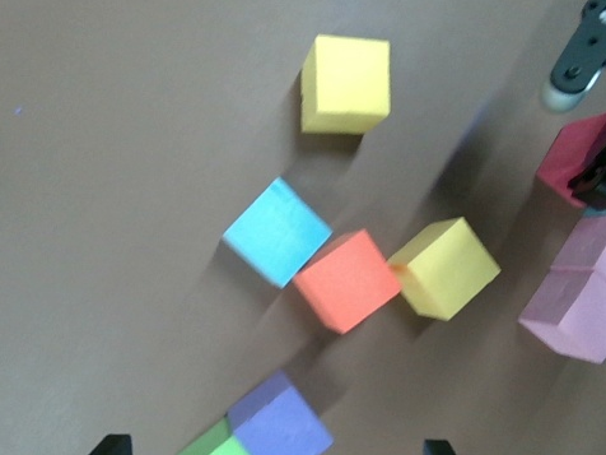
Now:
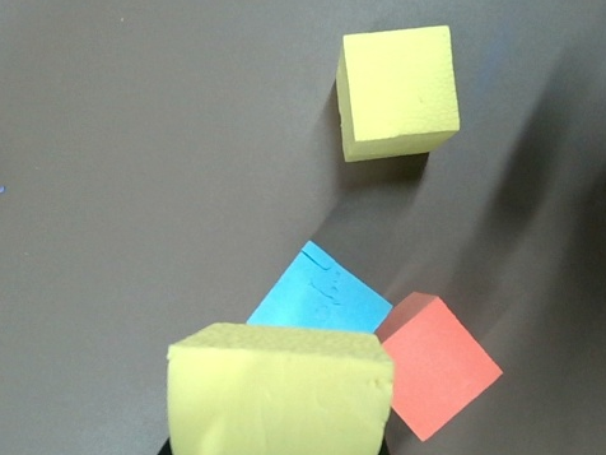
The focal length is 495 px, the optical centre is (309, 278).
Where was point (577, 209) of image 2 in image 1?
[462, 189]
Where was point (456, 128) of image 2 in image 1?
[386, 114]
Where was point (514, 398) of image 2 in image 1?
[408, 321]
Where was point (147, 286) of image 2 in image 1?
[136, 205]
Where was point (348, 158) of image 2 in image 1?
[304, 129]
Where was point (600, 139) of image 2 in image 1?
[481, 142]
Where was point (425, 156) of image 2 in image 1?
[361, 135]
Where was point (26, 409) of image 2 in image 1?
[19, 297]
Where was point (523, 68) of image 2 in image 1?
[435, 83]
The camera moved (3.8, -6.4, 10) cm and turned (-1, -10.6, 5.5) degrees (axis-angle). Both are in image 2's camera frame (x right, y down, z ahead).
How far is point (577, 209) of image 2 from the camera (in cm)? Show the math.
Match in image 1: (462, 189)
Lens distortion: small
With the camera's turn undone = (462, 189) rotated by (1, 10.6, -5.5) degrees = (560, 153)
Parallax in y = 153 − 209 = -56 px
Pixels from centre = 153 − 278 = -125 px
Depth = (focal length × move down − pixels from centre × move ahead) / parallax = (495 × (-6.4) − (-125) × 10) / (-56) = (-3168 − (-1250)) / (-56) = -1918 / (-56) = 34.2 cm
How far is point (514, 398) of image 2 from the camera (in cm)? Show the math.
Match in image 1: (408, 321)
Lens distortion: small
With the camera's turn undone = (408, 321) rotated by (1, 10.6, -5.5) degrees = (511, 300)
Parallax in y = 300 − 398 = -98 px
Pixels from centre = 300 − 278 = 22 px
Depth = (focal length × move down − pixels from centre × move ahead) / parallax = (495 × (-6.4) − 22 × 10) / (-98) = (-3168 − 220) / (-98) = -3388 / (-98) = 34.6 cm
